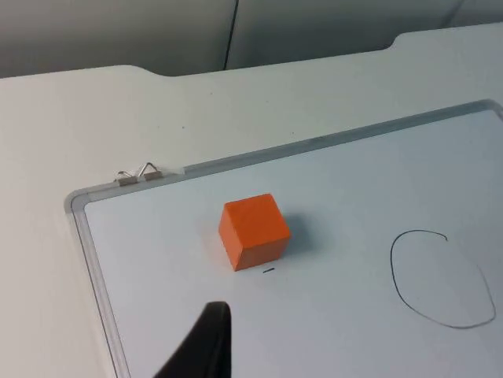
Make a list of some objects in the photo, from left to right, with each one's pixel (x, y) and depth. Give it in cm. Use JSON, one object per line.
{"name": "orange cube", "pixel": [254, 231], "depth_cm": 44.4}
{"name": "whiteboard", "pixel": [392, 264], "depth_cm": 51.3}

